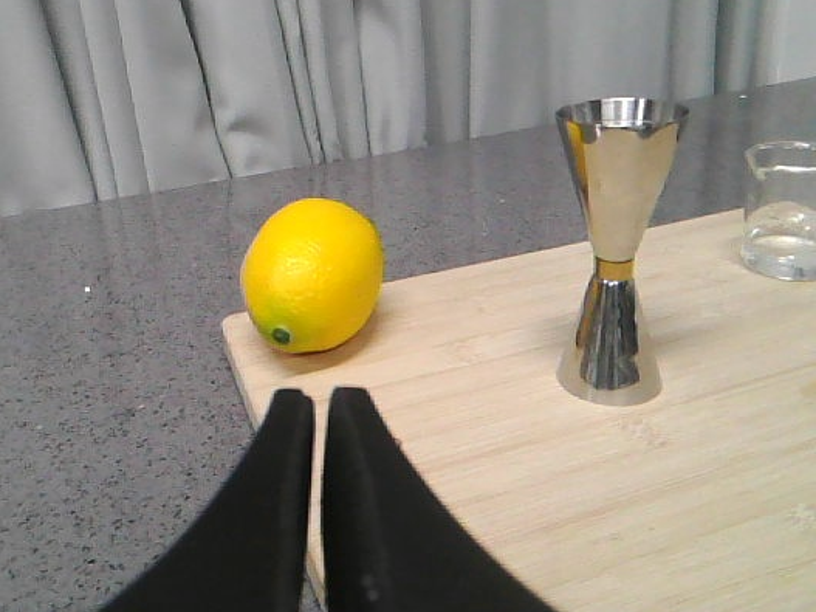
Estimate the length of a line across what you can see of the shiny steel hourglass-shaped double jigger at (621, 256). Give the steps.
Real size ≈ 12.1 cm
Edge pixels: (621, 98), (621, 405)
Size in the image = 405 − 98 = 307 px
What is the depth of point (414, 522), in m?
0.079
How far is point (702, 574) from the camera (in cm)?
22.6
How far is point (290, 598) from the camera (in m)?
0.066
